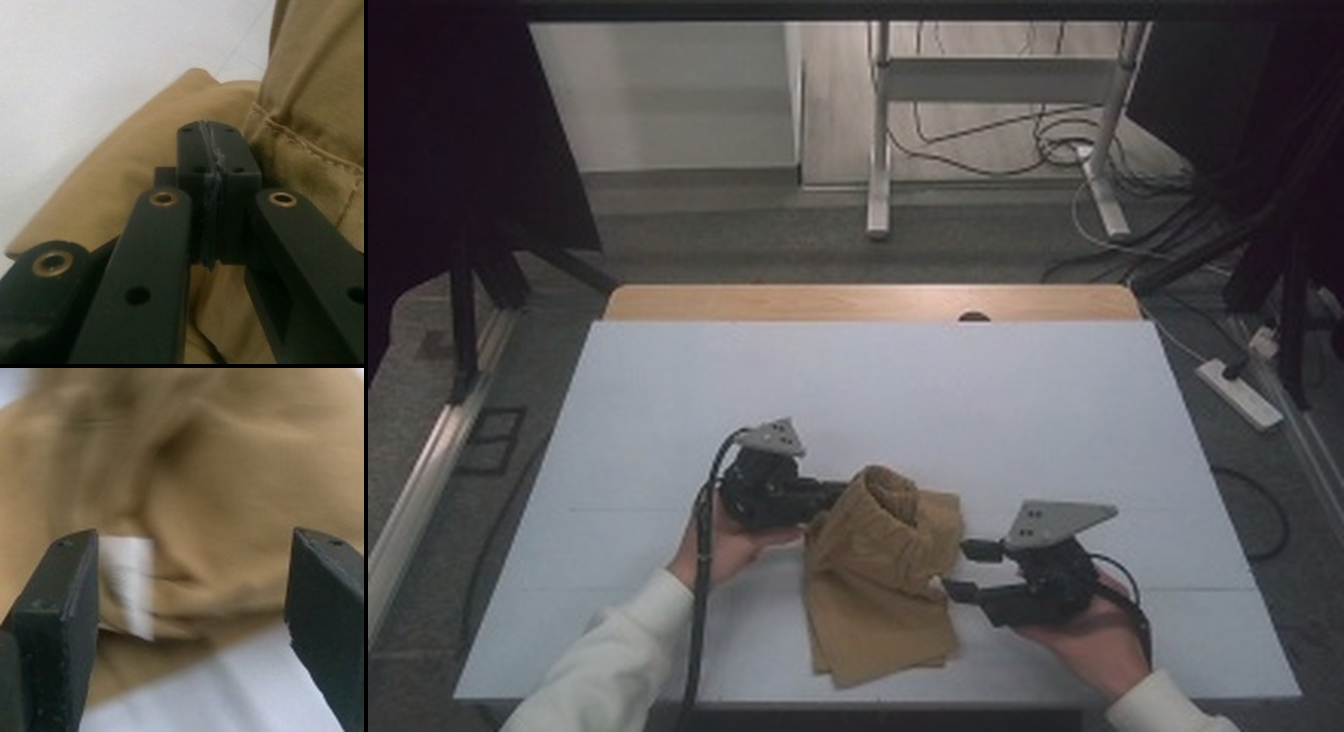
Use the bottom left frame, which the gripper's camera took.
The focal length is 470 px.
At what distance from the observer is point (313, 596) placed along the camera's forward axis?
91 millimetres

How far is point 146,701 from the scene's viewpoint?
149 millimetres

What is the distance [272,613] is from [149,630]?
4.3 centimetres

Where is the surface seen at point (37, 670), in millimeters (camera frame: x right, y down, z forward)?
(-22, 19, 71)

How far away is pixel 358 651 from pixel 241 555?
0.263 ft

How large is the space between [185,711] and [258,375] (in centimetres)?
12.0

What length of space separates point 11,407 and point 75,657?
0.543 feet

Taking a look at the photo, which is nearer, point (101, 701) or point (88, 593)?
point (88, 593)

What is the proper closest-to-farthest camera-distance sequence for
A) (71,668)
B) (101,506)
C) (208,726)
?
(71,668)
(208,726)
(101,506)

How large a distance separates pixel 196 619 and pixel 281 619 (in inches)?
1.14

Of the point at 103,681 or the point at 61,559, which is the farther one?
the point at 103,681

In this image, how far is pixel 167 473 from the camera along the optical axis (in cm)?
16.9

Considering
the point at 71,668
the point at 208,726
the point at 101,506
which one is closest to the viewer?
the point at 71,668

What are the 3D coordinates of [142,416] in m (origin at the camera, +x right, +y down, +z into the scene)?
(-0.014, -0.045, 0.156)

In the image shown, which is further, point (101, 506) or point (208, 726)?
point (101, 506)

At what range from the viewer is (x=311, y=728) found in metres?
0.142

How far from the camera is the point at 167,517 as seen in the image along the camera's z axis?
165mm

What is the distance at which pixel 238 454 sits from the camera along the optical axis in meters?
0.161

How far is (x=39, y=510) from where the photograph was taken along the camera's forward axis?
0.181m

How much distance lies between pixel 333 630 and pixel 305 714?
7.0cm

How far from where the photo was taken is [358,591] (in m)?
0.077

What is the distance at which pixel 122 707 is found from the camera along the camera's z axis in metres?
0.148

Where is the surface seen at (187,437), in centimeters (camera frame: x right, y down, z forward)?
(0.2, -4.0, 16.7)
